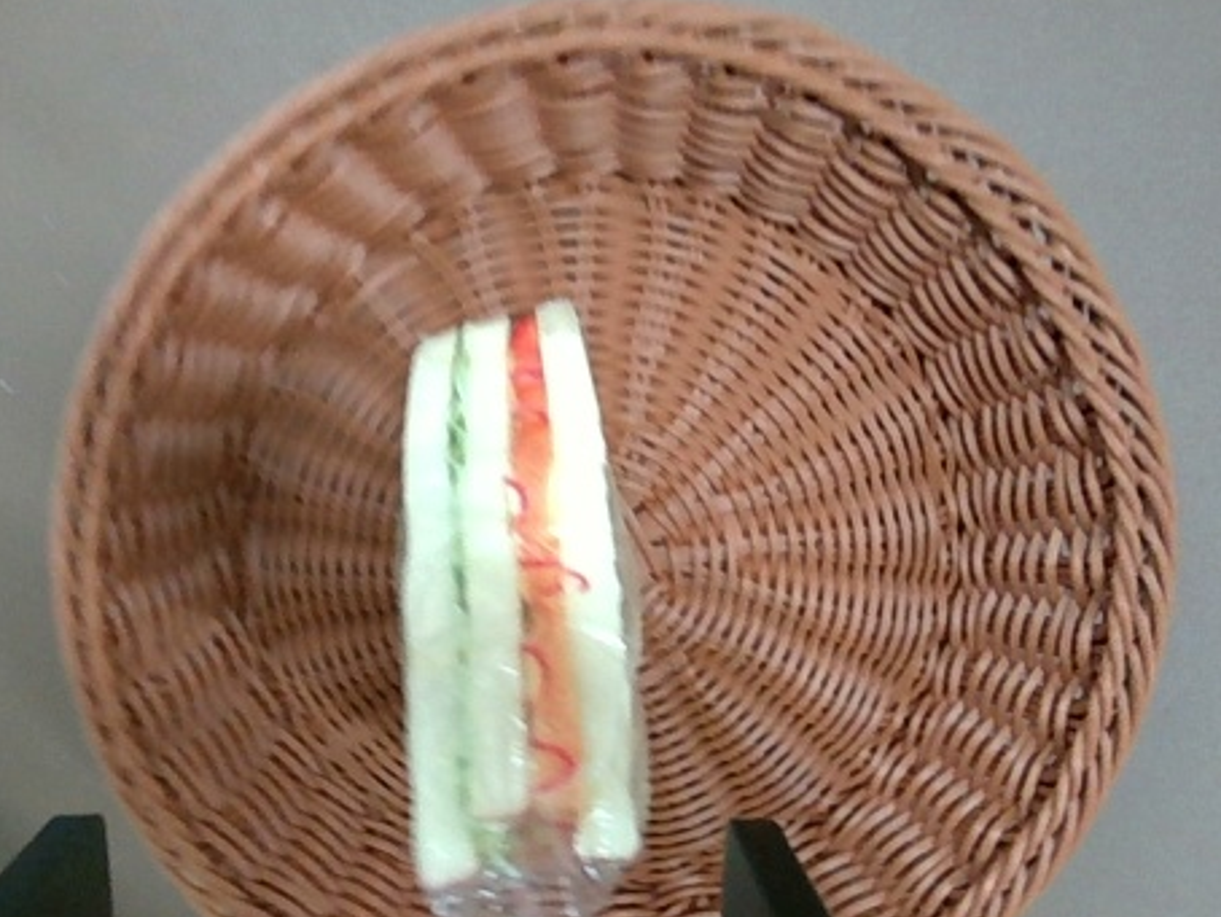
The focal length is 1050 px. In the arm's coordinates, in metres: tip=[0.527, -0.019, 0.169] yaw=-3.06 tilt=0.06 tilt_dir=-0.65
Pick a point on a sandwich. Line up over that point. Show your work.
Sandwich: at (523, 622)
Spot straight below the gripper: (453, 717)
Offset right in the picture ≈ 0.015 m
Offset up in the picture ≈ 0.018 m
Picture right, in the arm's axes = (cos(yaw), sin(yaw)) = (cos(-3.06), sin(-3.06)) = (-0.997, -0.082)
Picture up, in the arm's axes = (-sin(yaw), cos(yaw)) = (0.082, -0.997)
Move = offset right · picture right + offset up · picture up = 0.015 · (-0.997, -0.082) + 0.018 · (0.082, -0.997) = (-0.013, -0.019) m
New position = tip + move = (0.527, -0.019) + (-0.013, -0.019) = (0.514, -0.038) m
Length of the move = √((-0.013)² + (-0.019)²) = 0.023 m
Lined up before the move (within 0.02 m)? 0.023 ≥ 0.02, so no
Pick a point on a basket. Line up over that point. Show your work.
Basket: at (845, 517)
Spot straight below the gripper: (453, 717)
Offset right in the picture ≈ 0.109 m
Offset up in the picture ≈ 0.027 m
Picture right, in the arm's axes = (cos(yaw), sin(yaw)) = (cos(-3.06), sin(-3.06)) = (-0.997, -0.082)
Picture up, in the arm's axes = (-sin(yaw), cos(yaw)) = (0.082, -0.997)
Move = offset right · picture right + offset up · picture up = 0.109 · (-0.997, -0.082) + 0.027 · (0.082, -0.997) = (-0.106, -0.036) m
New position = tip + move = (0.527, -0.019) + (-0.106, -0.036) = (0.421, -0.055) m
Length of the move = √((-0.106)² + (-0.036)²) = 0.112 m
Lined up before the move (within 0.02 m)? 0.112 ≥ 0.02, so no
